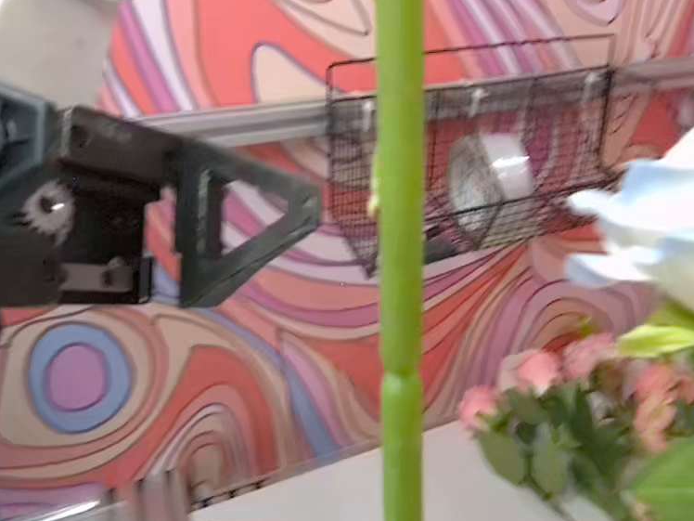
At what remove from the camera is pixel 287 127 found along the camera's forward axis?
621mm

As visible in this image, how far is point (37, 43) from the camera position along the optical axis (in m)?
0.227

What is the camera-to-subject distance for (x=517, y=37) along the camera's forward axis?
69.0 cm

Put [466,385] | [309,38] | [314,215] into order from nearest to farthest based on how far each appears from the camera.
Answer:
[314,215] < [309,38] < [466,385]

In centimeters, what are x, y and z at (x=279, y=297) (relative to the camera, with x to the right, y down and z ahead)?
(-7.5, 3.8, 71.7)

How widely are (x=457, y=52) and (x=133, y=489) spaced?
57.7 cm

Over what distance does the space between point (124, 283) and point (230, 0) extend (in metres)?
0.399

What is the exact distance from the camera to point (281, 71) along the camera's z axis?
2.038ft

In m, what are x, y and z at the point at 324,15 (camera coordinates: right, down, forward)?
(-0.022, -0.229, 0.614)

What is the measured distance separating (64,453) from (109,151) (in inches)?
21.64

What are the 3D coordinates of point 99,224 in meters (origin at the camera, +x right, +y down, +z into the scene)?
(-0.097, -0.014, 0.253)

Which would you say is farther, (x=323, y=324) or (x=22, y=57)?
(x=323, y=324)

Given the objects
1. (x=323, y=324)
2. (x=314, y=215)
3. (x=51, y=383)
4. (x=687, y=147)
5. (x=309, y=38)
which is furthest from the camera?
(x=323, y=324)

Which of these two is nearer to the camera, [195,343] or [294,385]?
[195,343]

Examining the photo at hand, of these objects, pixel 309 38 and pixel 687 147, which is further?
pixel 309 38

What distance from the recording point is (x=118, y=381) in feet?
2.255

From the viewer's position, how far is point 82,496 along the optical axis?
720mm

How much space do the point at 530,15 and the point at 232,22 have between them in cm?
33.5

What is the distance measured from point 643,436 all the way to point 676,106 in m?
0.410

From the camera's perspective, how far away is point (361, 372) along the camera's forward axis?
79.3 cm

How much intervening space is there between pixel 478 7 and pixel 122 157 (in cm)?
52.4

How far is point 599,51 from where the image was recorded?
729 mm

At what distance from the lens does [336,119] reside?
62.1 cm
